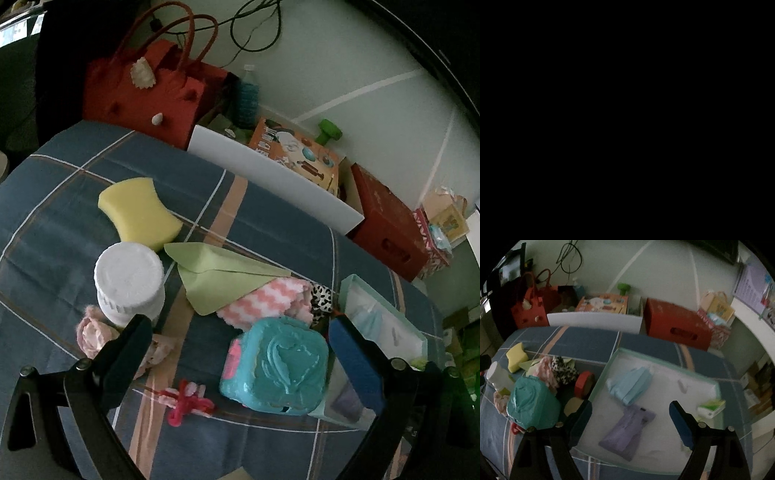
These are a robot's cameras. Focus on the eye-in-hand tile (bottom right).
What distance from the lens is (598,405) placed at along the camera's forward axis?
0.652 feet

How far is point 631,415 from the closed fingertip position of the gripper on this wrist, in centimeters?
5.3

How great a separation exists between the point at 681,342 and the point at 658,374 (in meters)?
0.28

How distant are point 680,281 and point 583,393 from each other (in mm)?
690

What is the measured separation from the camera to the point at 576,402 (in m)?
0.19

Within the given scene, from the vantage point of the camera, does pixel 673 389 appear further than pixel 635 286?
No

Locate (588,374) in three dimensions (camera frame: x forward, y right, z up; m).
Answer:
(0.189, -0.069, -0.008)

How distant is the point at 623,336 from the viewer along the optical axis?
0.34 m

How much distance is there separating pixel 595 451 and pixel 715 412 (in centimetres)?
23.7

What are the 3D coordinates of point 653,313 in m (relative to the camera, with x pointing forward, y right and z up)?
(0.394, 0.094, 0.216)

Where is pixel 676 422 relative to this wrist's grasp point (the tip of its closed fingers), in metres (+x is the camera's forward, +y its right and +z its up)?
(-0.046, 0.039, -0.008)

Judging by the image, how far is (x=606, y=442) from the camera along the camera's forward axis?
155 mm

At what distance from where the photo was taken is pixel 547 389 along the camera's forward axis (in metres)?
0.13

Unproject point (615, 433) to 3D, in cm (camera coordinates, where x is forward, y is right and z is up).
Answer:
(15.9, -2.1, -10.0)

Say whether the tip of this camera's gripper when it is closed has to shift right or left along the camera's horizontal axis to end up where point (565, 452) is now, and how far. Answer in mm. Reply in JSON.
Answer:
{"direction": "left", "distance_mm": 36}

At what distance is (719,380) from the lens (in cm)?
27.9

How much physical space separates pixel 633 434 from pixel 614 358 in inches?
6.45

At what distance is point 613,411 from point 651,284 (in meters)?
0.63

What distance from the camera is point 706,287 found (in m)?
0.41

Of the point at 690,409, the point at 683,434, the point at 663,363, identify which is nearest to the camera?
the point at 683,434

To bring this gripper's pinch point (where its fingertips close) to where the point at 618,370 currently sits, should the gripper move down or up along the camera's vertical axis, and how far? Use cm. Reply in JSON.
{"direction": "up", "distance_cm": 3.5}

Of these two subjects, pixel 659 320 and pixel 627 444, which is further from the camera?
pixel 659 320

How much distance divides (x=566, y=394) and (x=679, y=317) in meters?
0.49

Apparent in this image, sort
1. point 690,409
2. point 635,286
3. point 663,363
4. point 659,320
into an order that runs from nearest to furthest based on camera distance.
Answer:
point 690,409, point 663,363, point 659,320, point 635,286

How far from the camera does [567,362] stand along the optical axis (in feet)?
0.77

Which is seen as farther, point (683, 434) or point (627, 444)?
point (627, 444)

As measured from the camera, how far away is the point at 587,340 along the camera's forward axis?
0.31 metres
